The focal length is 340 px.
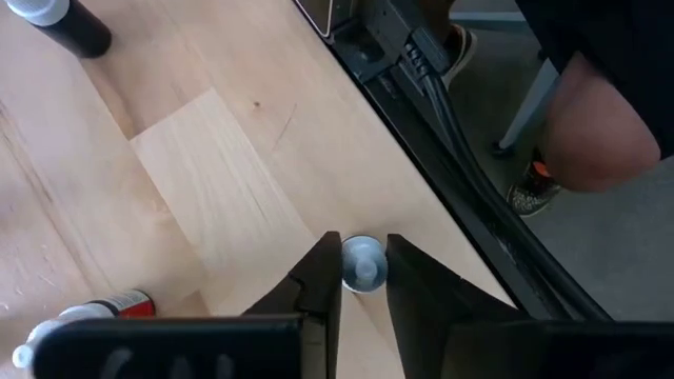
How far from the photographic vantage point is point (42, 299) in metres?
0.140

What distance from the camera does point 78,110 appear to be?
0.491 feet

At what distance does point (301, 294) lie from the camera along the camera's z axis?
66mm

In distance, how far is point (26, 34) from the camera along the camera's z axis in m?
0.151

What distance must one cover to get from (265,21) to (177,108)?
55mm

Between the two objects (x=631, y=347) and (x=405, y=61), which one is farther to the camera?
(x=405, y=61)

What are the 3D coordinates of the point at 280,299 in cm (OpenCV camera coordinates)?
(-1.1, 2.0, 6.4)

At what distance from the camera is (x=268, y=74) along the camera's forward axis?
0.147 meters

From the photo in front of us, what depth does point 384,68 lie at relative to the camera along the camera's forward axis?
14.2 centimetres

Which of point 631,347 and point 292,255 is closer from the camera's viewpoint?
point 631,347

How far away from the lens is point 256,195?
14.6 cm

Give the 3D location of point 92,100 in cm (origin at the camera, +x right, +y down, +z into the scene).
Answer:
(-10.9, -4.1, 14.9)

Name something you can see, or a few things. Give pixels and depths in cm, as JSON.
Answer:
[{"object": "black frame rail", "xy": [448, 187], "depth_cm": 14.0}, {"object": "red-labelled bottle", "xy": [100, 310], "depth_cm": 11.0}, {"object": "dark bottle", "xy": [58, 24], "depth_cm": 12.6}, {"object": "small white-capped bottle", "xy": [362, 262], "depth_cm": 9.8}]

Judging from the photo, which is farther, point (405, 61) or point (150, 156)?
point (150, 156)

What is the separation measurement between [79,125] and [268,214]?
0.307 ft

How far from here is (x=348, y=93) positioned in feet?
0.478

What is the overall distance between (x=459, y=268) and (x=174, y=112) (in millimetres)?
140

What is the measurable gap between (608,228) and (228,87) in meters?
1.024
